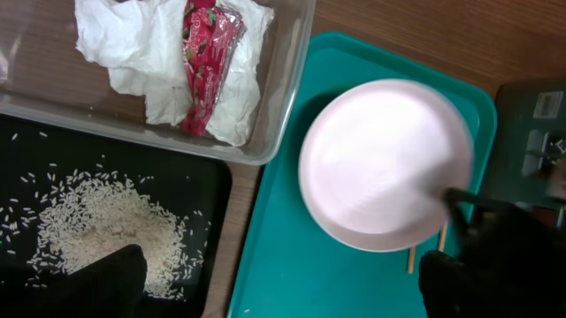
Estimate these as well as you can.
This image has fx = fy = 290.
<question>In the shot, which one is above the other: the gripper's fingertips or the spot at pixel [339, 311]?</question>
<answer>The gripper's fingertips</answer>
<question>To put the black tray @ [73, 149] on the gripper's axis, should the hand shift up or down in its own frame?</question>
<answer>Down</answer>
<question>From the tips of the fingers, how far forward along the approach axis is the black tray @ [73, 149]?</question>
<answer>0.197 meters</answer>
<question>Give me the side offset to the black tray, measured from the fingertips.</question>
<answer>Left: 0.217 meters</answer>
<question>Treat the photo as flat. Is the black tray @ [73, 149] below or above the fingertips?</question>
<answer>Above</answer>
